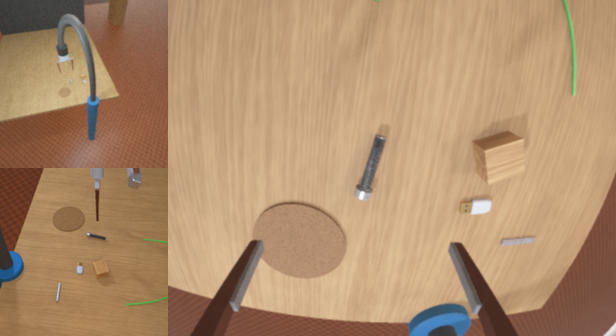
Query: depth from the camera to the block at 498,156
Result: 20.8 cm
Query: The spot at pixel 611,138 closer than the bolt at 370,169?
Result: No
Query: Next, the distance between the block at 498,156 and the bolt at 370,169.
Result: 10.8 cm
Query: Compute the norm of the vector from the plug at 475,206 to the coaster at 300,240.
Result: 17.7 cm
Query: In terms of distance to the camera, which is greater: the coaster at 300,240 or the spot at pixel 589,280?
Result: The spot at pixel 589,280
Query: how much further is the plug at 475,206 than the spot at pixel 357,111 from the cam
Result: 4.2 cm
